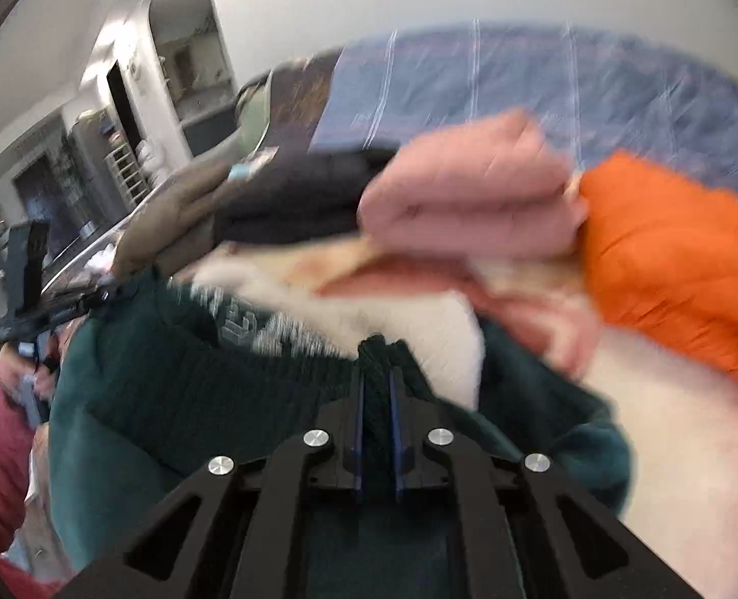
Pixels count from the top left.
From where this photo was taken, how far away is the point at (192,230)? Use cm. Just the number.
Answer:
42.0
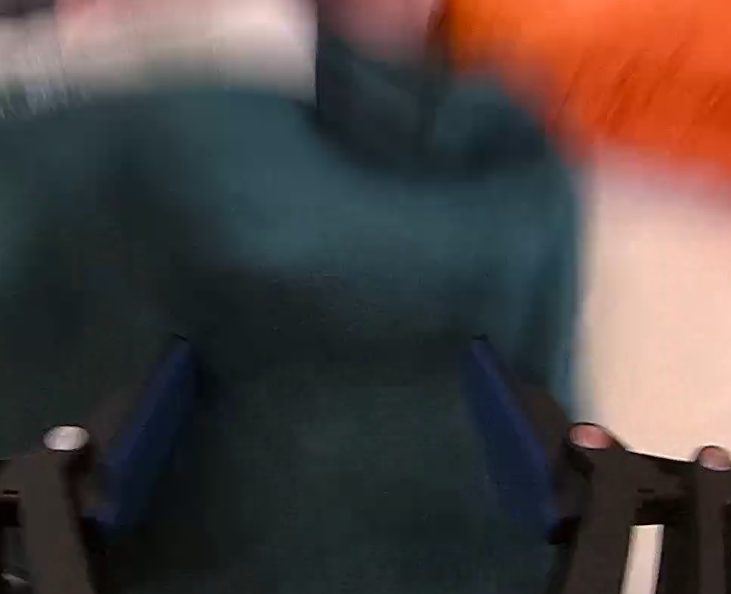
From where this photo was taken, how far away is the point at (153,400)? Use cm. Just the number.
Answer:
9.0
